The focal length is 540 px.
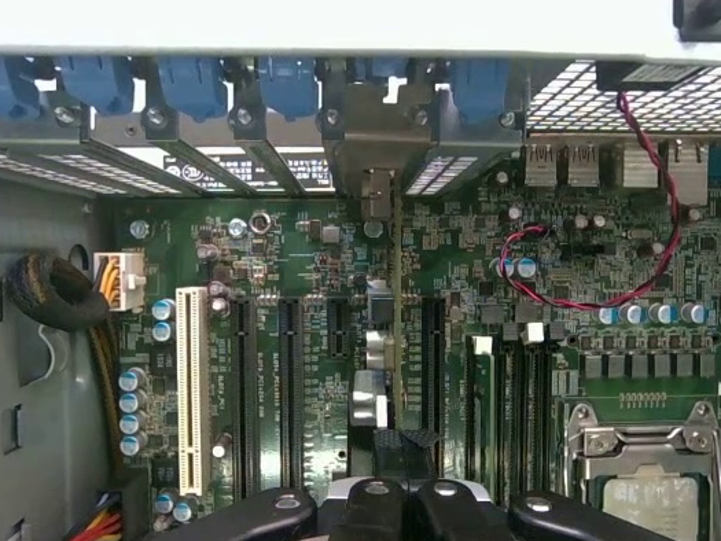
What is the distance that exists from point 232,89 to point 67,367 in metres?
0.144

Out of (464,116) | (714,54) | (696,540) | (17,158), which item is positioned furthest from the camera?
(696,540)

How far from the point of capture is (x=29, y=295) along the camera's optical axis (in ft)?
0.560

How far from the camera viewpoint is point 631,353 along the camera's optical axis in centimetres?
23.5

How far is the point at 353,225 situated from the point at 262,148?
0.334ft

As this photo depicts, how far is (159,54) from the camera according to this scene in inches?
3.41

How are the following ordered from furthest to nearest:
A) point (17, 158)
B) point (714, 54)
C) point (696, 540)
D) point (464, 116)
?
point (696, 540) > point (17, 158) > point (464, 116) > point (714, 54)

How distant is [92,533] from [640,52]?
0.227 m

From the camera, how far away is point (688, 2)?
0.086 meters

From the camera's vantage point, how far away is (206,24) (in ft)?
0.276

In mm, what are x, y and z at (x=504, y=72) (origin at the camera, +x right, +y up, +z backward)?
(29, 40, -109)

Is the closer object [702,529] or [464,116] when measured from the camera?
[464,116]

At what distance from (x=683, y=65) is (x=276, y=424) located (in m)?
0.200

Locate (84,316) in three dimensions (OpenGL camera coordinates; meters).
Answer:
(-0.093, -0.016, -0.184)

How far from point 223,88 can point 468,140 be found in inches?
2.21

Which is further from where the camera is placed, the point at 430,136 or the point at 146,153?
the point at 146,153

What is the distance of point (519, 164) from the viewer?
0.227m

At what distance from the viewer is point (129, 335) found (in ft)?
0.767

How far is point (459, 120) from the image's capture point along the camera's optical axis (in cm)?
12.3

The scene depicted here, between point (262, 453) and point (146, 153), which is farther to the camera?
point (262, 453)

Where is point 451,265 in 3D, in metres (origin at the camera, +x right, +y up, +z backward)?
(0.040, 0.002, -0.236)

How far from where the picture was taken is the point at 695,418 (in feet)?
0.775

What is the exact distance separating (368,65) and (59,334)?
0.499 feet
